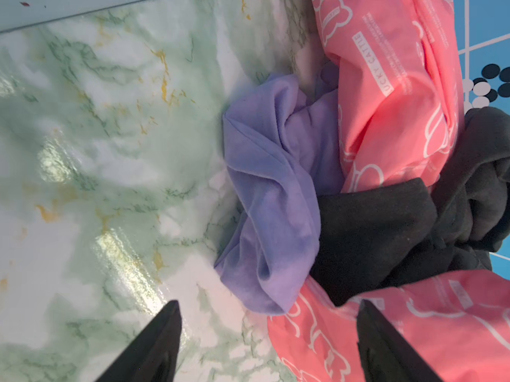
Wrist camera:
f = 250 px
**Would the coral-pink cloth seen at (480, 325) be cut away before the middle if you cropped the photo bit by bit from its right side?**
yes

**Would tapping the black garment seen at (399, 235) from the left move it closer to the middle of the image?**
no

